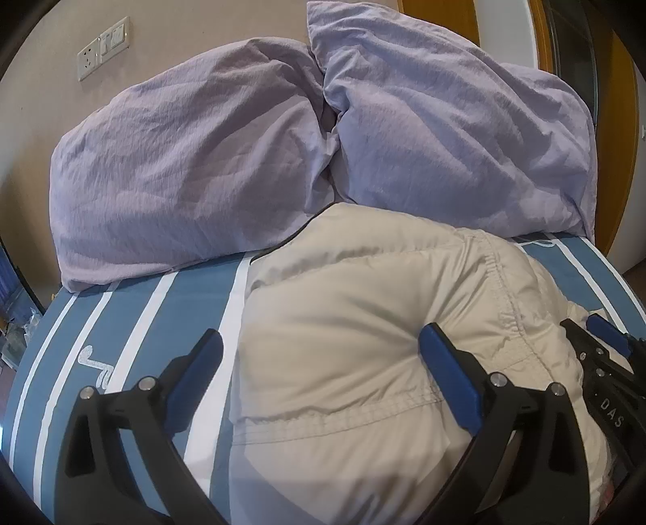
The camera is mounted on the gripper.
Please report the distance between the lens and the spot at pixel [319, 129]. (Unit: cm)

29.7 centimetres

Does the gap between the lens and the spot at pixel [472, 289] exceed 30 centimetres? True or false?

False

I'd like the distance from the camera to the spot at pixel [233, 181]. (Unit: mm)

283 millimetres

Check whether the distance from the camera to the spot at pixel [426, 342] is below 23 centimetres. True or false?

True

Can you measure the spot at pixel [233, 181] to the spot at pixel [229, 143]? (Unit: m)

0.051 metres

